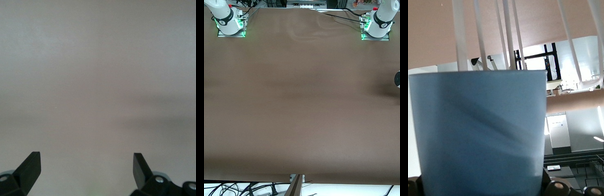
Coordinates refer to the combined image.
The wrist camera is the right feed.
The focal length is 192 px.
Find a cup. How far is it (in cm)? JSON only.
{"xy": [479, 137], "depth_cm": 10.4}
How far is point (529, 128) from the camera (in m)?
0.113
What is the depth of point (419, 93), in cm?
10.7
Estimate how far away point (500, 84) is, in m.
0.100
